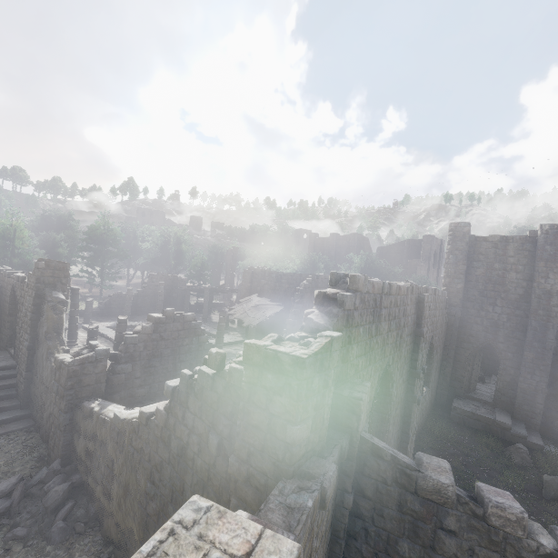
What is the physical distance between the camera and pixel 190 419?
687 centimetres

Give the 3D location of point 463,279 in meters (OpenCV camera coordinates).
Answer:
(12.92, 0.06, 20.13)

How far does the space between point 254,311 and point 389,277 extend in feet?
64.1

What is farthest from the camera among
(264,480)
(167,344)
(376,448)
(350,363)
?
(167,344)

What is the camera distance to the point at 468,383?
792 inches

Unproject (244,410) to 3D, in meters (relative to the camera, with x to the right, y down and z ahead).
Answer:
(-0.62, 2.42, 5.34)

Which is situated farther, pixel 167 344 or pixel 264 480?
pixel 167 344

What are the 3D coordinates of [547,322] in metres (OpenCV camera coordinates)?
(16.33, 2.65, 17.44)

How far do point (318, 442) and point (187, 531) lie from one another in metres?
3.14

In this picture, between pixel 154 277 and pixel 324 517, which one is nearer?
pixel 324 517

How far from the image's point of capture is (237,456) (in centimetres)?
542

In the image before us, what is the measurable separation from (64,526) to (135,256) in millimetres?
53670

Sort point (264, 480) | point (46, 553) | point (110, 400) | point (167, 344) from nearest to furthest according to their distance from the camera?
point (264, 480), point (46, 553), point (110, 400), point (167, 344)

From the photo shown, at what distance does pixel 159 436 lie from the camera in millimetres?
7686

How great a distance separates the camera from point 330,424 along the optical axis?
6371 mm

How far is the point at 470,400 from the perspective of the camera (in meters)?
19.6

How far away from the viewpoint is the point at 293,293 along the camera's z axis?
29176 mm

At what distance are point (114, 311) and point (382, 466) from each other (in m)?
31.6

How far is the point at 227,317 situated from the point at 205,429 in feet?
80.3

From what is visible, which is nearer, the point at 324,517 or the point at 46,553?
the point at 324,517

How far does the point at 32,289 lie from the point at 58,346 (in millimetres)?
3238

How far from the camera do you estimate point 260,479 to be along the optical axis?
505cm

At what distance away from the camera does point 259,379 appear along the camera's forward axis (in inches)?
203
